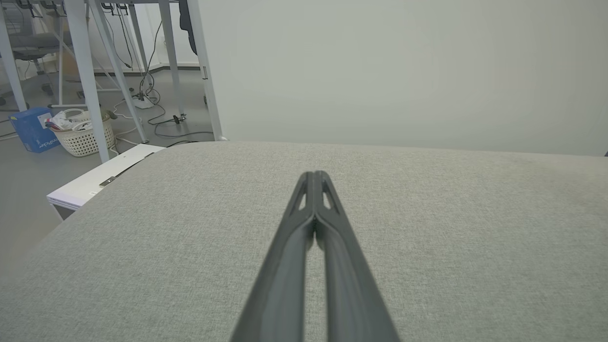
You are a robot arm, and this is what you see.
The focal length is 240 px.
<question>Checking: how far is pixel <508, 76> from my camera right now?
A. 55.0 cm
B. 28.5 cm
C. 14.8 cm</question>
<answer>A</answer>
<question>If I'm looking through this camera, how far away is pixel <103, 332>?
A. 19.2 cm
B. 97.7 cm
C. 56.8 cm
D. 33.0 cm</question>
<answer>A</answer>
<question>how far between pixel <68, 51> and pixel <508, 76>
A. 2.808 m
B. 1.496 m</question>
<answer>A</answer>
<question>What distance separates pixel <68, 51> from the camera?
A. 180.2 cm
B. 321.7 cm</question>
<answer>A</answer>
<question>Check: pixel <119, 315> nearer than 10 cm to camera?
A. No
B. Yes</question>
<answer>A</answer>
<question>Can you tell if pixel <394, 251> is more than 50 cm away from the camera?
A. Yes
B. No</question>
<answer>B</answer>
